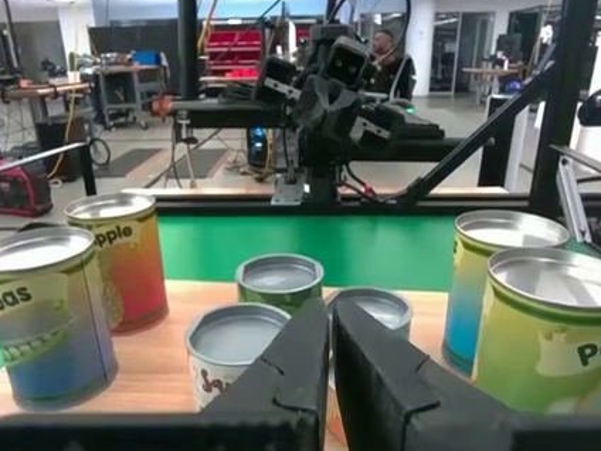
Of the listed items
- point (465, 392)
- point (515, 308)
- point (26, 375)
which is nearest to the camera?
point (465, 392)

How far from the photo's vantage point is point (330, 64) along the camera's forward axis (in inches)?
22.67

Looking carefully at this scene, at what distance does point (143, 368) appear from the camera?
320 mm

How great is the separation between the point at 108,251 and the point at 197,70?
960mm

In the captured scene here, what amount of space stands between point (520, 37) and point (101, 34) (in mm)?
3971

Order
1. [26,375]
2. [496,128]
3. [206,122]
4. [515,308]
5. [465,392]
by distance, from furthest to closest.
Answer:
[206,122] → [496,128] → [26,375] → [515,308] → [465,392]

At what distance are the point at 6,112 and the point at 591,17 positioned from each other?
5.13 meters

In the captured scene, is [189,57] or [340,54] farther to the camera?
[189,57]

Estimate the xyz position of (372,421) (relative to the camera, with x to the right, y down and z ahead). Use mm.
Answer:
(11, 31, 71)

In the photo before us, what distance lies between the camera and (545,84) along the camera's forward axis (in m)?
0.71

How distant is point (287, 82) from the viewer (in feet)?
1.87

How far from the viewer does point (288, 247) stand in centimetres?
63.6

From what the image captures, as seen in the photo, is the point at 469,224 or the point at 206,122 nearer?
the point at 469,224

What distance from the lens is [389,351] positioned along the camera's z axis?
76 mm

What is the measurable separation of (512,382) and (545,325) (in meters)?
0.04

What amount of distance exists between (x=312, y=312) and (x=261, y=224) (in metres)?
0.64

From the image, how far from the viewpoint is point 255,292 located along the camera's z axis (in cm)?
30.7

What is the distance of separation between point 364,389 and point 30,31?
5359mm

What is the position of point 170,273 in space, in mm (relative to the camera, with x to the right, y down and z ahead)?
(-161, 59, 563)

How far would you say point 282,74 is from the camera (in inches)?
22.21

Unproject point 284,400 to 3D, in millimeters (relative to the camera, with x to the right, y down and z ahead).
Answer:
(-2, 23, 60)

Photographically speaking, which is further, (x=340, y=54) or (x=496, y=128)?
(x=496, y=128)

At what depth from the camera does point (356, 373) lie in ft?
0.26
